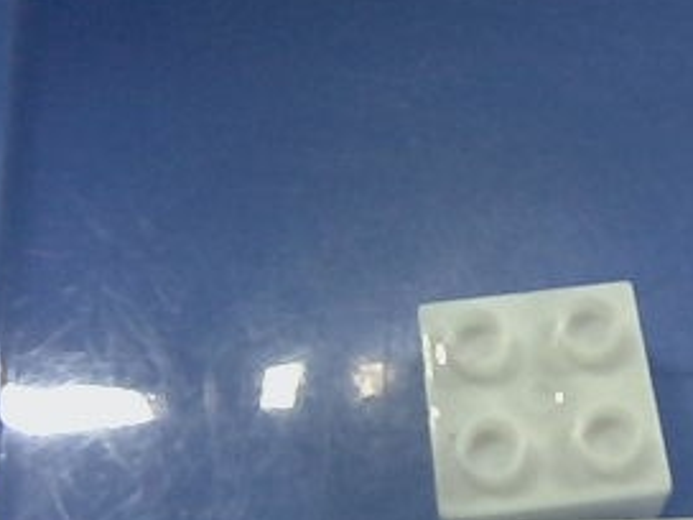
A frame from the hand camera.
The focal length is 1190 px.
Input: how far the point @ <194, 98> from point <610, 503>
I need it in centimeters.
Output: 10.6 centimeters.
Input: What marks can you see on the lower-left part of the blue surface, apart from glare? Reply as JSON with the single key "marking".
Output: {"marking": "fine scratches"}
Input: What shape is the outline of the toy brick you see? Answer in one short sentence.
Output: The brick's outline is roughly square.
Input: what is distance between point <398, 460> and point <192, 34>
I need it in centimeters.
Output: 9.1 centimeters.
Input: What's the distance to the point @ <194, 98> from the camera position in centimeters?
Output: 21.7 centimeters.
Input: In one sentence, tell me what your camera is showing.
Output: A pale toy building brick sits at the lower right on a shiny blue surface, with bright reflections to its left.
